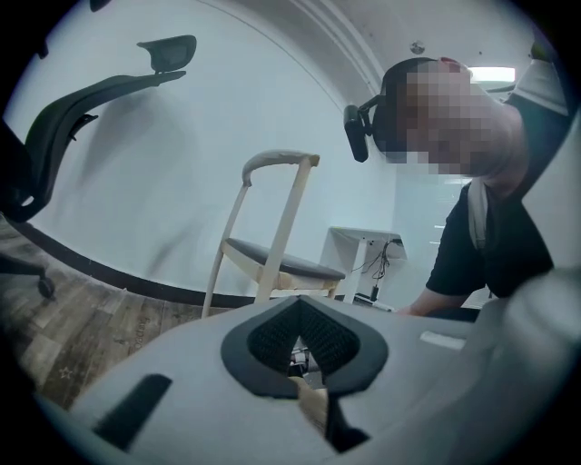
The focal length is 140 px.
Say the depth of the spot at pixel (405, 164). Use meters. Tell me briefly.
Close to 2.01 meters.

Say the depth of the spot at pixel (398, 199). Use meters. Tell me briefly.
Close to 1.99 meters.

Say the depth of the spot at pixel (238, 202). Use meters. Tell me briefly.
Close to 0.53 meters.

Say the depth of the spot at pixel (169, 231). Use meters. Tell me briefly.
Close to 0.52 meters.

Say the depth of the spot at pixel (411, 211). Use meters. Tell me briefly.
Close to 1.78 meters.

